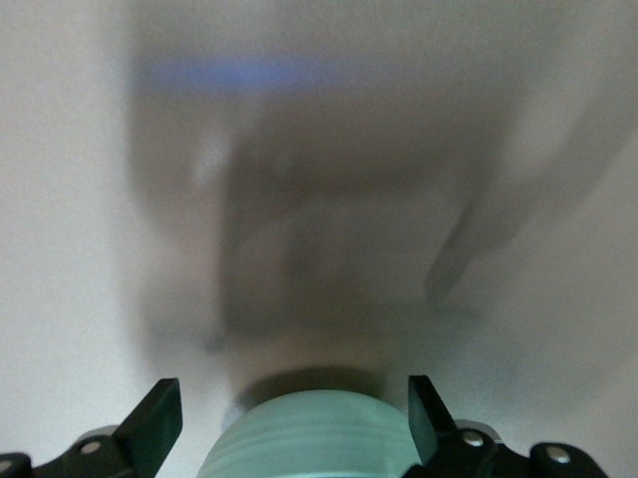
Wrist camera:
Measured from the camera, pixel [621, 320] is 7 inches away.
Looking through the camera, pixel [317, 318] is about 7 inches away.
Relative to the camera, pixel [303, 420] sits at a depth of 6 inches.
